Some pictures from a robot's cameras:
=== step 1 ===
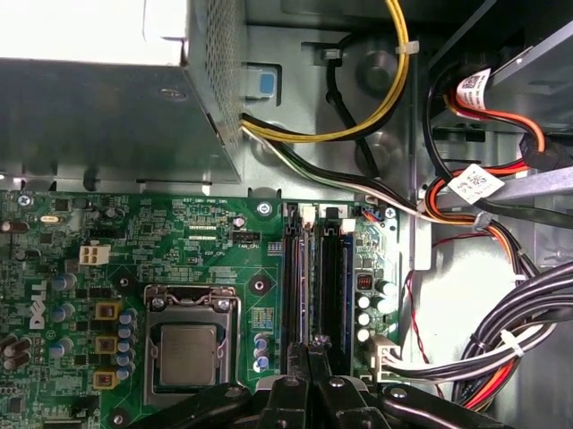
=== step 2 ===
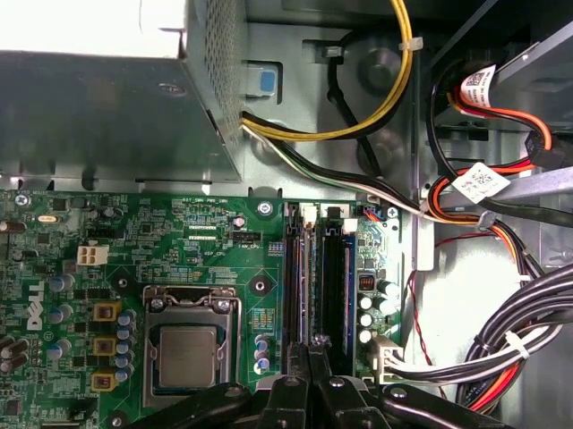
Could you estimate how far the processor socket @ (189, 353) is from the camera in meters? I'd estimate 0.189 m.
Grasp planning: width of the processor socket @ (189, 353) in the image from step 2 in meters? My estimate is 0.031 m.
